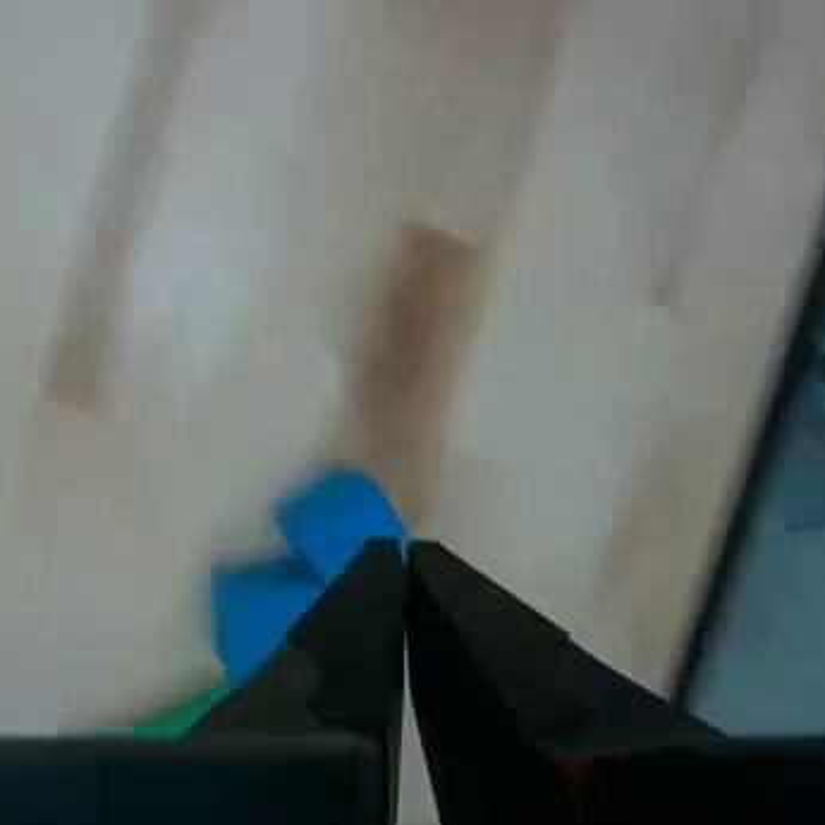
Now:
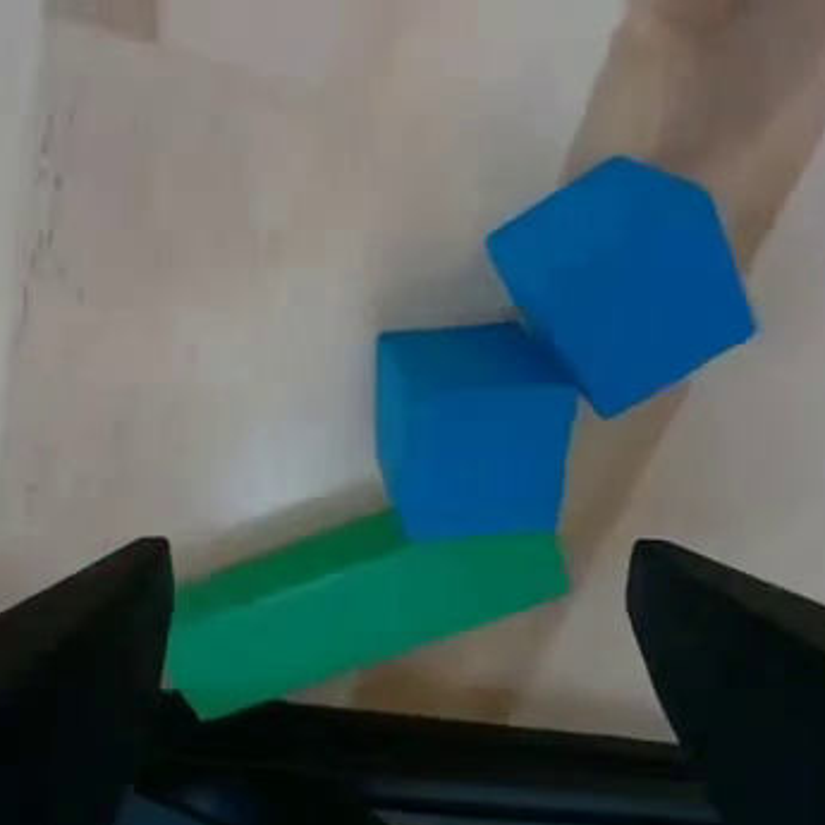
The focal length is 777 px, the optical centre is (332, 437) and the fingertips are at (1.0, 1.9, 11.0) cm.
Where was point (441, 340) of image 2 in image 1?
[251, 574]
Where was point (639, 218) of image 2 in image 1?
[351, 503]
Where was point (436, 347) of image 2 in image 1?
[248, 577]
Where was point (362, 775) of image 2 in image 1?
out of view
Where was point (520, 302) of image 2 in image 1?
[295, 548]
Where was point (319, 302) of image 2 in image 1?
[175, 553]
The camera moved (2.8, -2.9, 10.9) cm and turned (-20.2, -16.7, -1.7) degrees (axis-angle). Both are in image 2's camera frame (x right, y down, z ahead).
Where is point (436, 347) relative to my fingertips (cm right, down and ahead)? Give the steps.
Same point in image 1: (248, 577)
Lens distortion: small
Without the rotation = (248, 577) rotated by (20.2, 16.7, 1.7) degrees = (479, 299)
Disparity in y = 299 − 347 = -48 px
Pixels from centre = 299 − 437 = -138 px
Depth = (focal length × move down − pixels from centre × move ahead) / disparity = (777 × (-2.9) − (-138) × 10.9) / (-48) = (-2253.3 − (-1504.2)) / (-48) = -749.1 / (-48) = 15.6 cm
Right of the camera = (x − centre x) × depth / focal length = (436 − 332) × 15.6 / 777 = 2.1 cm
Down from the camera = (y − centre y) × depth / focal length = (347 − 437) × 15.6 / 777 = -1.8 cm
Offset = (right, down, depth) − fingertips = (2.1, -1.8, 15.6) − (1.0, 1.9, 11.0) = (1.1, -3.7, 4.6) cm
Is that point where the fingertips would close? no
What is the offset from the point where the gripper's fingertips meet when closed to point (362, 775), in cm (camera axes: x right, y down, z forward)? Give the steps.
Same point in image 1: out of view, so can't triangulate
Estimated depth ≈ 19.6 cm
Right of the camera = (x − centre x) × depth / focal length = (362 − 332) × 19.6 / 777 = 0.8 cm
Down from the camera = (y − centre y) × depth / focal length = (775 − 437) × 19.6 / 777 = 8.5 cm
Offset = (right, down, depth) − fingertips = (0.8, 8.5, 19.6) − (1.0, 1.9, 11.0) = (-0.2, 6.6, 8.6) cm
Is that point where the fingertips would close? no
